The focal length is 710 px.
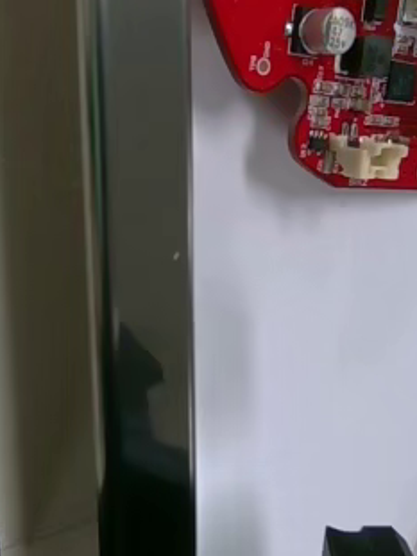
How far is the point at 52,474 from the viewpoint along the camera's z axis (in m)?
0.12

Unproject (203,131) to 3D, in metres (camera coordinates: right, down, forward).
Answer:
(-0.001, -0.023, 0.110)

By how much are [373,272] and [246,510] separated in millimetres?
50

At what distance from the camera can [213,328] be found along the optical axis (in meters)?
0.12

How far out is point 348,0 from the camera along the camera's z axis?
0.11 m

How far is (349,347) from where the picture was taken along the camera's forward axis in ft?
0.45

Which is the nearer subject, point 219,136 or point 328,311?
point 219,136

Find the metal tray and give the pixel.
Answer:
(131, 81)

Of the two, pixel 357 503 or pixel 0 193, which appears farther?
pixel 357 503

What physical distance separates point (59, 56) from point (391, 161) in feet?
0.18

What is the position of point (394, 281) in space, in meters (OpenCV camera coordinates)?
(0.035, 0.000, 0.138)

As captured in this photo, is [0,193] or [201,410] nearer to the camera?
[0,193]

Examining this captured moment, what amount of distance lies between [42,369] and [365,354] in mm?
64

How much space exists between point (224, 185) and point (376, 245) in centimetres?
3.5

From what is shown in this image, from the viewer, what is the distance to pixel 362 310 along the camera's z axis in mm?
136

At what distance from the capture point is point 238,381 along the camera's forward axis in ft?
0.42

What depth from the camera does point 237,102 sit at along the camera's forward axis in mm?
111

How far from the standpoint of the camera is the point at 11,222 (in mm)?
100
